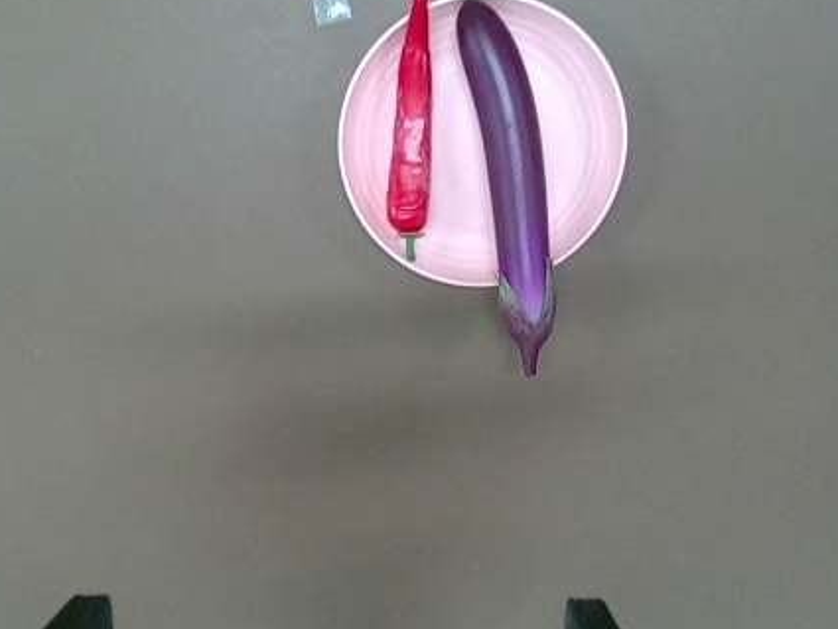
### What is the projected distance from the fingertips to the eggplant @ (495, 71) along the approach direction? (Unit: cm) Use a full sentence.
The eggplant @ (495, 71) lies ahead of the gripper tips, along the gripper axis, by 34.6 cm.

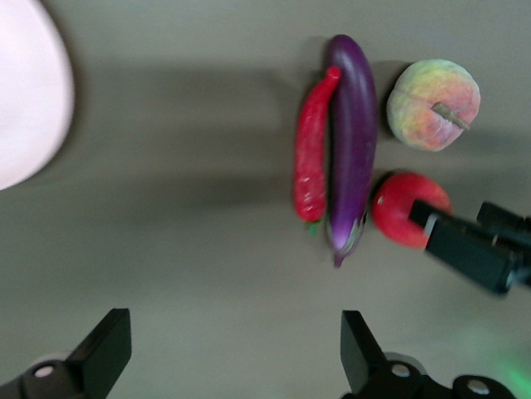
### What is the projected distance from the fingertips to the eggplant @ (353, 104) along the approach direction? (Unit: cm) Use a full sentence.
The eggplant @ (353, 104) lies ahead of the gripper tips, along the gripper axis, by 16.5 cm.

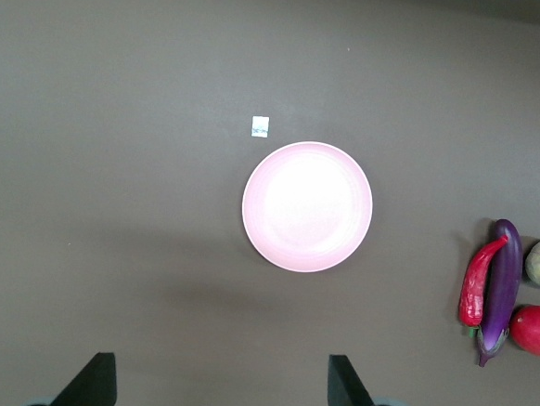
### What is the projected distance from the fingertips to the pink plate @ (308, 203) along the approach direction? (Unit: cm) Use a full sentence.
The pink plate @ (308, 203) lies ahead of the gripper tips, along the gripper axis, by 40.4 cm.

